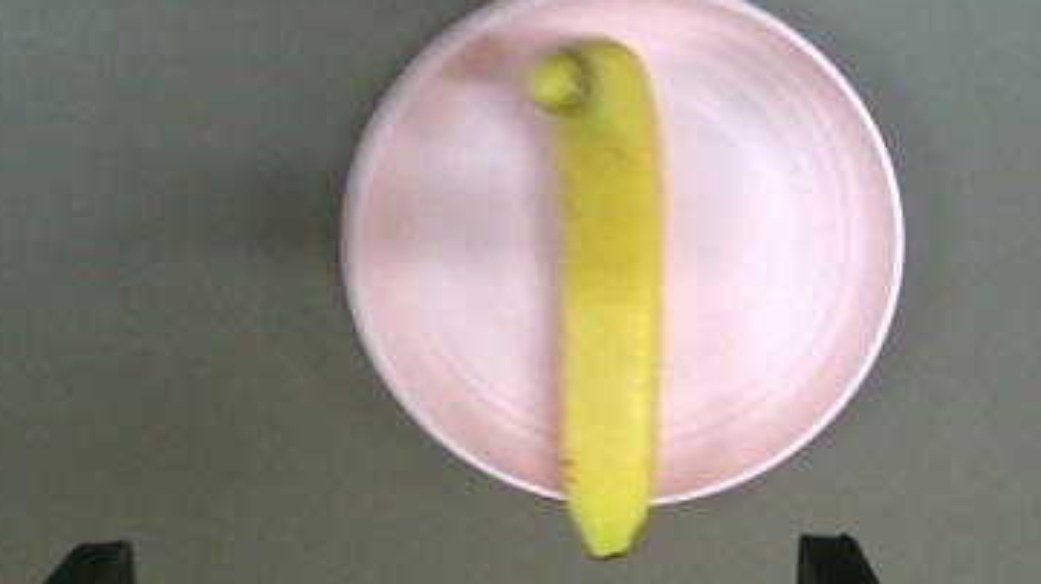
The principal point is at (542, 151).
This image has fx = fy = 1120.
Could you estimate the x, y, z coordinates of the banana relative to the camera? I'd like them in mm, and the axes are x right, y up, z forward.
22, -48, 377
